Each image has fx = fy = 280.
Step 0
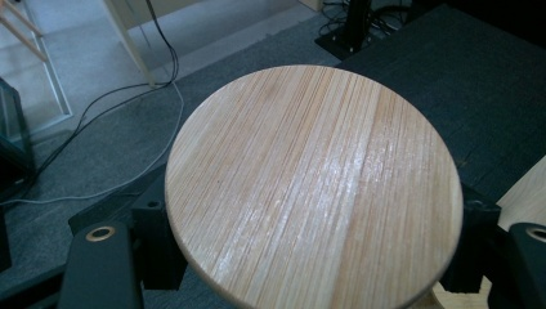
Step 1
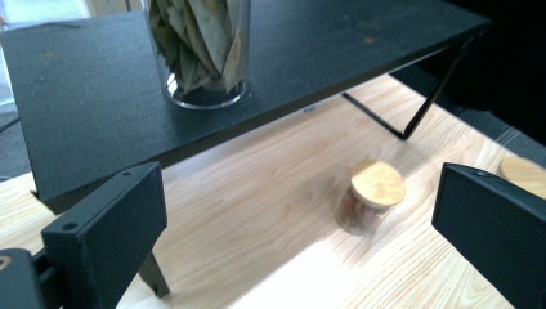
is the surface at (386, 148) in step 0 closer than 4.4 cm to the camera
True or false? False
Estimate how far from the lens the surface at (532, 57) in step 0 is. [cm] 32.4
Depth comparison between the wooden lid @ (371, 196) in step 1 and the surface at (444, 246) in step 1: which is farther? surface at (444, 246) in step 1
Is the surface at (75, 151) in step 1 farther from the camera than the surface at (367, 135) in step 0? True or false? True
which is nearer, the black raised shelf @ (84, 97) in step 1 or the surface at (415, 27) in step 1 black raised shelf @ (84, 97) in step 1
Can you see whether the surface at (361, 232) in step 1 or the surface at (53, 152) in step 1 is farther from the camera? surface at (361, 232) in step 1
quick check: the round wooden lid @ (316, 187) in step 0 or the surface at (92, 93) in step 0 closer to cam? round wooden lid @ (316, 187) in step 0
